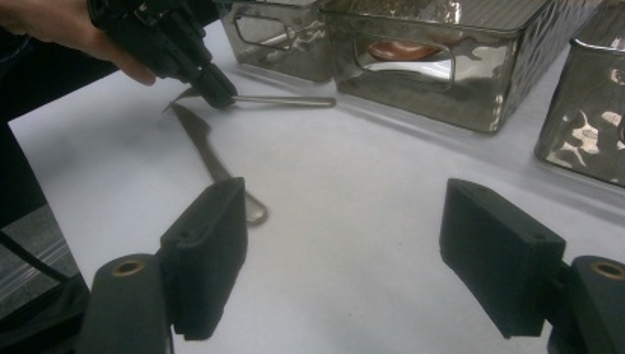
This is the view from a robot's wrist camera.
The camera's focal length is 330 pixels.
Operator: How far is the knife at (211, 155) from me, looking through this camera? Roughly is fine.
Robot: 0.29 m
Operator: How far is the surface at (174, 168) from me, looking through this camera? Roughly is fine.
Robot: 0.29 m
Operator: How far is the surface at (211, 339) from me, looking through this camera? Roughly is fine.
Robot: 0.17 m
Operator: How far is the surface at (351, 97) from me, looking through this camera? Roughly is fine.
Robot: 0.31 m
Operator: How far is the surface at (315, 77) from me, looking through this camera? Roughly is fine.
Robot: 0.33 m
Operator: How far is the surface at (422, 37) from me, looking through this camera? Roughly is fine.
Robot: 0.22 m
